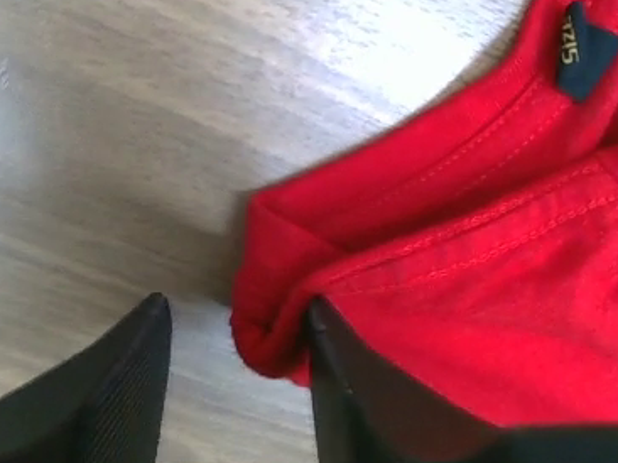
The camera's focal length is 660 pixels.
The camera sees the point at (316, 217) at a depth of 0.150 meters.
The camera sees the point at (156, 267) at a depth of 0.147 meters.
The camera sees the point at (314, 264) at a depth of 0.150 meters.
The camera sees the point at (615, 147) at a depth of 0.156 meters.
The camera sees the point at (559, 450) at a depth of 0.034 meters.
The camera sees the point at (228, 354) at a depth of 0.160 meters.
